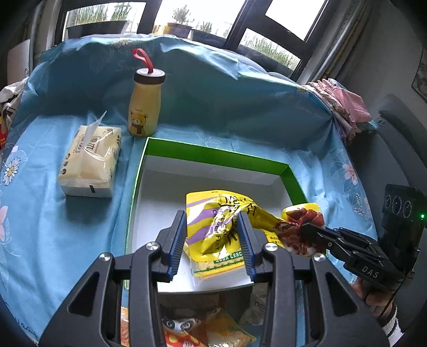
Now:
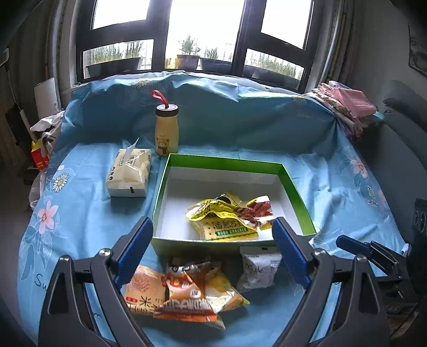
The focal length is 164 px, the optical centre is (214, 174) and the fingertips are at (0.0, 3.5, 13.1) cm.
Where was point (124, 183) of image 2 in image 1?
[81, 179]
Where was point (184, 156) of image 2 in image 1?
[166, 143]
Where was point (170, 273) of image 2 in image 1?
[164, 329]
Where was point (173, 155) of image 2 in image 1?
[152, 139]
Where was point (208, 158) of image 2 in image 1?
[198, 148]
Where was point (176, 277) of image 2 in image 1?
[173, 334]
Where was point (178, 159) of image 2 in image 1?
[159, 146]
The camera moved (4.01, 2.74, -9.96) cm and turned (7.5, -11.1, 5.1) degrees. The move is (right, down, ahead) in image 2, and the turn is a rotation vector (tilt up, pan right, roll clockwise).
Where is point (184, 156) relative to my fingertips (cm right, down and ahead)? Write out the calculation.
Same point in image 1: (166, 143)
Lens distortion: small
With the camera's turn undone = (166, 143) rotated by (-7.5, 11.1, -5.1) degrees = (198, 168)
Parallax in x = 198 - 184 = 14 px
Pixels from centre = 198 - 214 = -16 px
Depth = (focal length * move right - pixels from centre * move ahead) / parallax = (164 * 4.01 - (-16) * (-9.96)) / 14 = (657.64 - 159.36) / 14 = 498.28 / 14 = 35.6 cm
Right of the camera ≈ -6.7 cm
Down from the camera ≈ -3.9 cm
From the fingertips = (right, down, depth) - fingertips = (-6.7, -3.9, 35.6) - (0.0, 3.5, 13.1) = (-6.7, -7.4, 22.5) cm
Is that point where the fingertips would close? no
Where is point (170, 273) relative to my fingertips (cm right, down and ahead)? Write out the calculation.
Same point in image 1: (164, 329)
Lens distortion: too large to triangulate
Depth ≈ 18.7 cm
Right of the camera ≈ -5.9 cm
Down from the camera ≈ 13.4 cm
From the fingertips = (right, down, depth) - fingertips = (-5.9, 13.4, 18.7) - (0.0, 3.5, 13.1) = (-5.9, 9.9, 5.6) cm
Is that point where the fingertips would close? no
